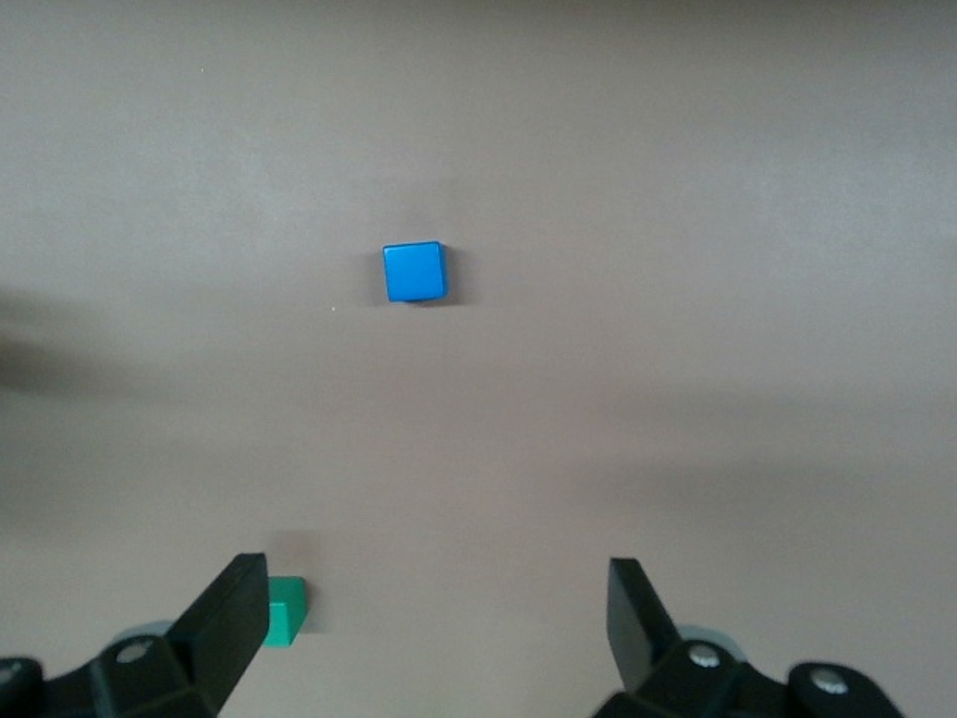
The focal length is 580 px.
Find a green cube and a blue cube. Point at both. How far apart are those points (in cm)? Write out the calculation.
Green cube: pixel (287, 611), depth ≈ 58.0 cm
Blue cube: pixel (414, 269), depth ≈ 51.1 cm
Offset across the image ≈ 36.0 cm
Depth offset = 58.0 - 51.1 = 6.9 cm
Straight-line distance = sqrt(offset across the image^2 + depth offset^2) = sqrt(36.0^2 + 6.9^2) = 36.7 cm
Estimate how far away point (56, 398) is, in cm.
58.7
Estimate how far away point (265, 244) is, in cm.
55.7
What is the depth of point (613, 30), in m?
0.519
